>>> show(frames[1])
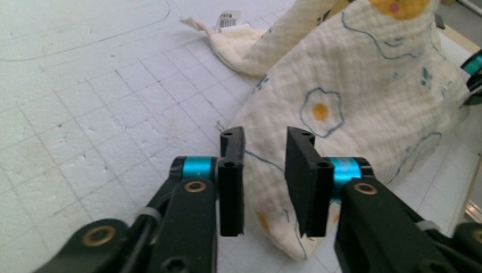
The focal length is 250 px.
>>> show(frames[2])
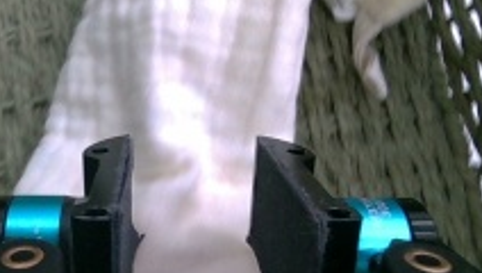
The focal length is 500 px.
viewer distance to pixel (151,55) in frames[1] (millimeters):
191
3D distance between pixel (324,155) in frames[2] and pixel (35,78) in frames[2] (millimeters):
101
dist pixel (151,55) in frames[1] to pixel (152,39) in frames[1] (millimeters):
19
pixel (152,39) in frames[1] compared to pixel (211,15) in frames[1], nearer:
pixel (152,39) in frames[1]
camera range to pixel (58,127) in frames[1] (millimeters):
143
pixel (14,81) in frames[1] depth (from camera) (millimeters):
151
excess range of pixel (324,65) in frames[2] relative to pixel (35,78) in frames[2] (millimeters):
27
